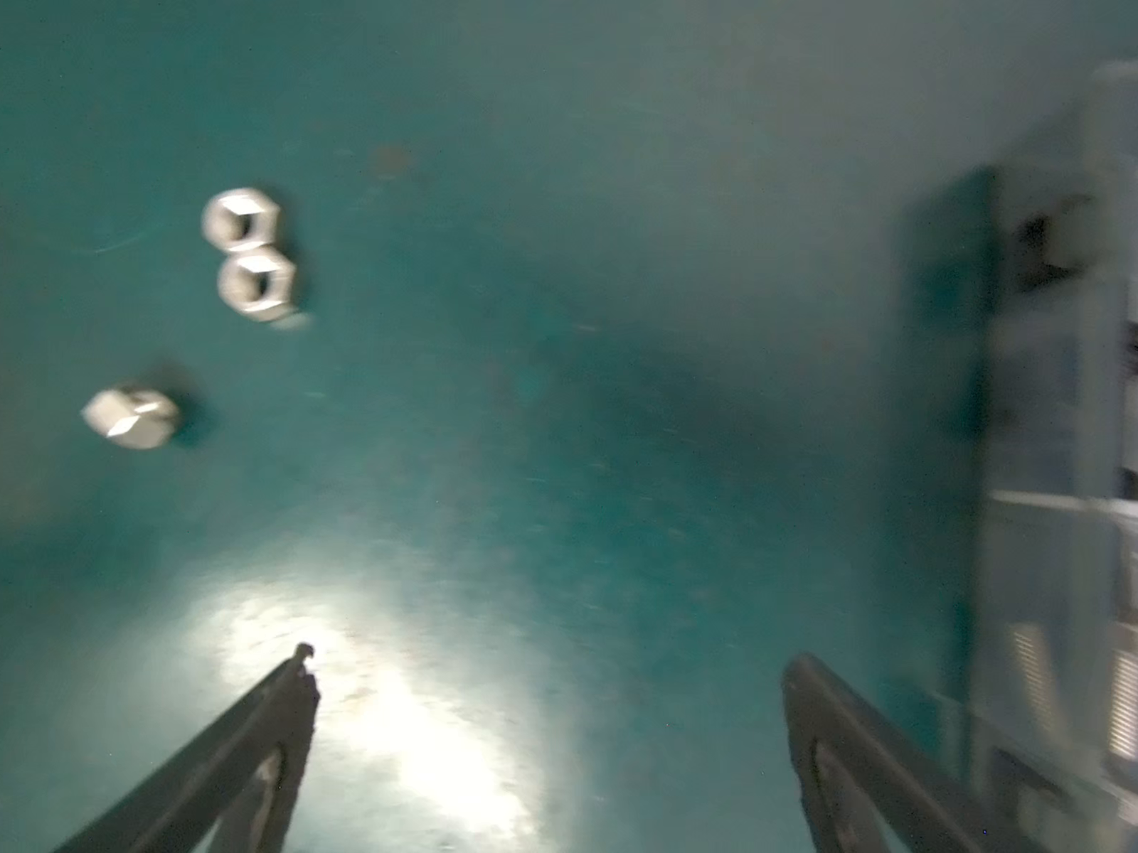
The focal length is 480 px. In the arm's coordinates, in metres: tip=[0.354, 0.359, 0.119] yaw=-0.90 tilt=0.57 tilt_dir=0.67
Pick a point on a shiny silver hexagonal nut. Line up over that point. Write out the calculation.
Shiny silver hexagonal nut: at (239, 211)
Spot straight below the gripper: (536, 573)
Gap right in the image ≈ -0.122 m
Gap up in the image ≈ 0.138 m
Image right, in the arm's axes = (cos(yaw), sin(yaw)) = (cos(-0.90), sin(-0.90)) = (0.622, -0.783)
Image up, in the arm's axes = (-sin(yaw), cos(yaw)) = (0.783, 0.622)
Move = gap right * image right + gap up * image up = -0.122 * (0.622, -0.783) + 0.138 * (0.783, 0.622) = (0.032, 0.181) m
New position = tip + move = (0.354, 0.359) + (0.032, 0.181) = (0.386, 0.540) m
Length of the move = sqrt(0.032^2 + 0.181^2) = 0.184 m
Lined up before moving (within 0.02 m)? 0.184 >= 0.02, so no
